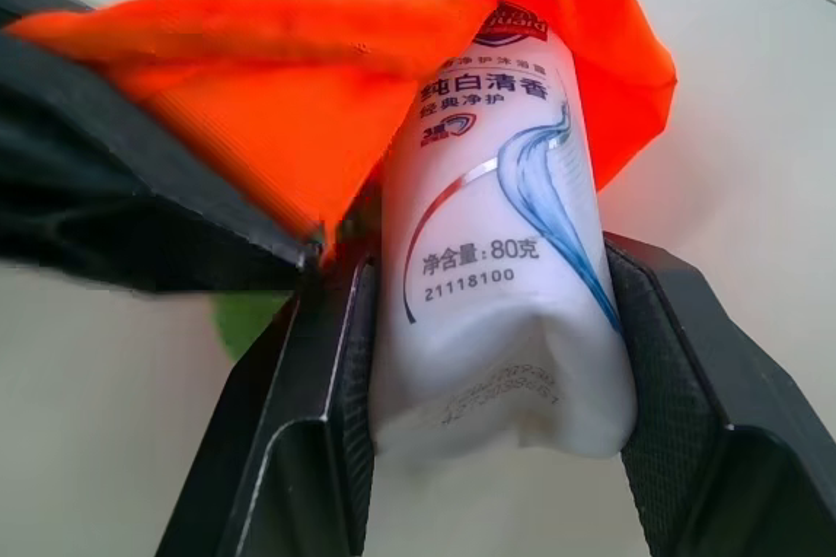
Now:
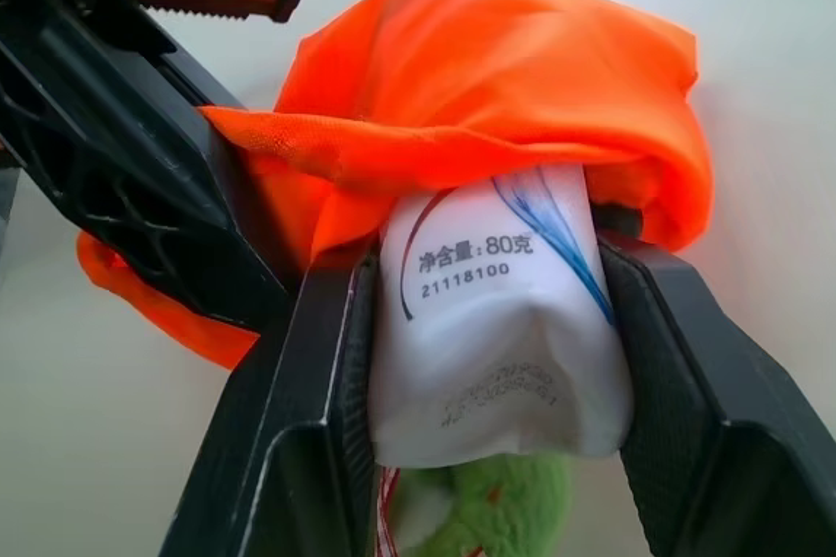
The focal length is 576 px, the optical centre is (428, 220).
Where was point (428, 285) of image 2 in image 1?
moved
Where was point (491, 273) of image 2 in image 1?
moved
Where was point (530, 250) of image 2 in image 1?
moved
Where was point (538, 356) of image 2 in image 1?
moved
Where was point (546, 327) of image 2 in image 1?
moved
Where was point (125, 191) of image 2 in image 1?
moved
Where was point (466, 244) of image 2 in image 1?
moved
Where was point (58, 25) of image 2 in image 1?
out of view
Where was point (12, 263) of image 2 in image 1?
out of view
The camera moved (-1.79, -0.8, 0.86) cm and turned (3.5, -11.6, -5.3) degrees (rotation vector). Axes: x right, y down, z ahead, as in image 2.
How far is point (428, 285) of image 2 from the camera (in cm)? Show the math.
Same point in image 1: it moved, so can't triangulate
Estimated depth ≈ 7.8 cm
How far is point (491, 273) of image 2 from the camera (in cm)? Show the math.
Same point in image 1: it moved, so can't triangulate
Estimated depth ≈ 7.4 cm
